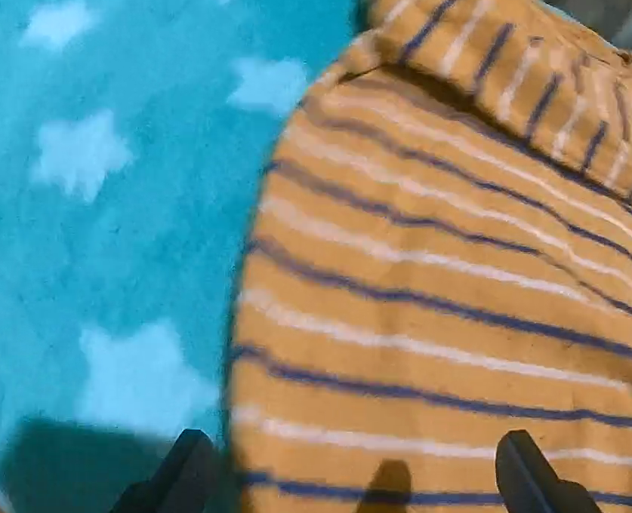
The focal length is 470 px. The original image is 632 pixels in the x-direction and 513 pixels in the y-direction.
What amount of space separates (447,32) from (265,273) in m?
0.198

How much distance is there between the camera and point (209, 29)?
0.845ft

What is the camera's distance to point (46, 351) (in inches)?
6.39

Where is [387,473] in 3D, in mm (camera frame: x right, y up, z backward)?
(27, -84, -164)

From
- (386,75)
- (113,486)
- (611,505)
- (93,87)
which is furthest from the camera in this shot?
(386,75)

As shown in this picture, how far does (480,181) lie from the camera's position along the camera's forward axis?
0.240 metres

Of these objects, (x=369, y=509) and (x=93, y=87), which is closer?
(x=369, y=509)

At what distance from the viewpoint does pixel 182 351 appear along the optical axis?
0.175 metres

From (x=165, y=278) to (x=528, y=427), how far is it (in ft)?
0.566

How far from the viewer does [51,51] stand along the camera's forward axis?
230 mm

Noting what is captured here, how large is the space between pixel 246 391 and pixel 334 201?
0.314ft

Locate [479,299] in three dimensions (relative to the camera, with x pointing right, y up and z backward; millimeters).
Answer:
(75, -19, -202)

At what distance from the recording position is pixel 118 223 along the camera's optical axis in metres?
0.193

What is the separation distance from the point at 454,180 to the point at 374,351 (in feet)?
0.348

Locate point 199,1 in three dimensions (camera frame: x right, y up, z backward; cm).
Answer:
(-7.9, 17.1, -26.9)

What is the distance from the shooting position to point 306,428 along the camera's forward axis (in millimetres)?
166

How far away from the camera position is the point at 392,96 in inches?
9.94

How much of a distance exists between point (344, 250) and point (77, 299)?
116 mm

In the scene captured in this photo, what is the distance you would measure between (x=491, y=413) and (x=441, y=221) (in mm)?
94

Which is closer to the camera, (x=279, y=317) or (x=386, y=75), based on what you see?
(x=279, y=317)

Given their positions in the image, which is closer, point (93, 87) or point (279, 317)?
point (279, 317)

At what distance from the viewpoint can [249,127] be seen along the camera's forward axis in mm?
229

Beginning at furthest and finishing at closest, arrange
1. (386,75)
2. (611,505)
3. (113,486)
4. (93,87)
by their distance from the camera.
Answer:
(386,75) > (93,87) > (611,505) > (113,486)
